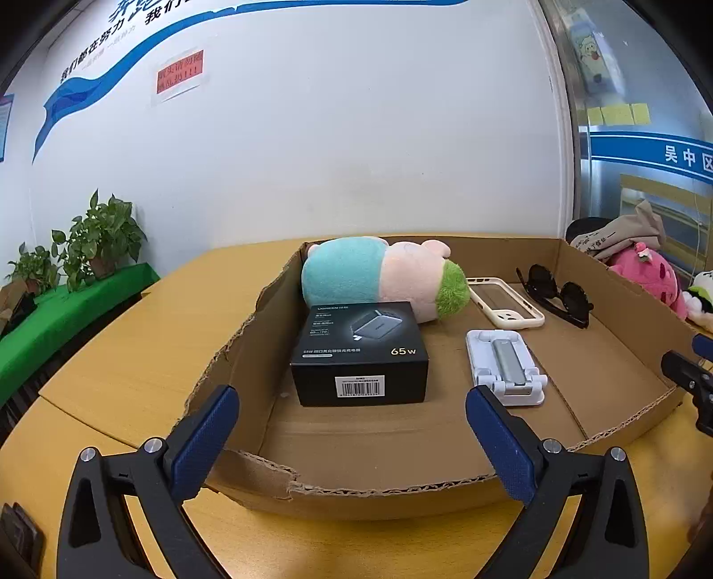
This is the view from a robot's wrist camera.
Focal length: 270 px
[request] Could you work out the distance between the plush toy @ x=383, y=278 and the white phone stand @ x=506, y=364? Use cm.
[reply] Roughly 14.1 centimeters
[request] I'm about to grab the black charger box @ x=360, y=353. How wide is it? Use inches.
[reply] Roughly 3.9 inches
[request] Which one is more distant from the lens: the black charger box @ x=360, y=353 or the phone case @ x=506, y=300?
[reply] The phone case
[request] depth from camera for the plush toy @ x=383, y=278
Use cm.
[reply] Roughly 26.3 centimeters
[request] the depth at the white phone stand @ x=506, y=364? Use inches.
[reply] Roughly 8.0 inches
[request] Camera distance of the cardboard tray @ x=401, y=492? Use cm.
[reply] Roughly 8.5 centimeters
